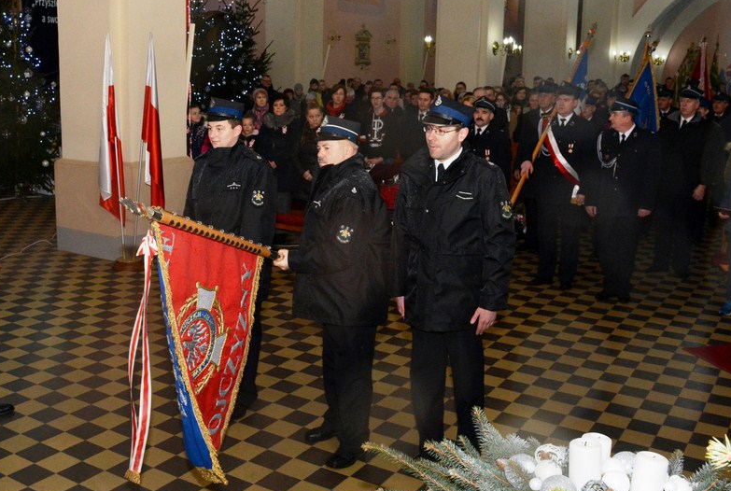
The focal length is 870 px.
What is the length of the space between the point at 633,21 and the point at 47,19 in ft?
50.8

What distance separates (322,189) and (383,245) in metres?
0.42

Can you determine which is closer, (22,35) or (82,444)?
(82,444)

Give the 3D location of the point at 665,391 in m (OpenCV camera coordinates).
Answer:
(1.99, 0.97, 5.92)

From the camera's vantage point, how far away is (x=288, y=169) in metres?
9.98

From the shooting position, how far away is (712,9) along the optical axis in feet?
97.8

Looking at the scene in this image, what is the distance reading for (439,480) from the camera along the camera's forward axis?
226cm

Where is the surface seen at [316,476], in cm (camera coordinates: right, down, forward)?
(-25, 120, 454)

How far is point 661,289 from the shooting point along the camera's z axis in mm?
8652

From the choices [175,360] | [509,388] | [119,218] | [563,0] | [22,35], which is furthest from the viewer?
[563,0]

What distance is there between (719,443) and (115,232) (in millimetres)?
7951

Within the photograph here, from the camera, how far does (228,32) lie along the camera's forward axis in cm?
1500

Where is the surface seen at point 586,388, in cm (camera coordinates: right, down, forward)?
(148, 96, 592)

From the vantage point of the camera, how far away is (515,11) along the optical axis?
27317 mm

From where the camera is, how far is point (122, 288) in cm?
800

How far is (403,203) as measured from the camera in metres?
4.29

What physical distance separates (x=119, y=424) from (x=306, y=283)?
5.16ft

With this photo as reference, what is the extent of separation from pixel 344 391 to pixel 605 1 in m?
21.6

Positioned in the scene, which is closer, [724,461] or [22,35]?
[724,461]

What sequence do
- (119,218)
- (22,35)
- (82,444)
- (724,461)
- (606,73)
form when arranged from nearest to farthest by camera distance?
(724,461), (82,444), (119,218), (22,35), (606,73)

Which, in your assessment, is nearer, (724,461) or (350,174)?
(724,461)

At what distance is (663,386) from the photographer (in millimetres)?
6003

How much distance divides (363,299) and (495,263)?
2.34 feet
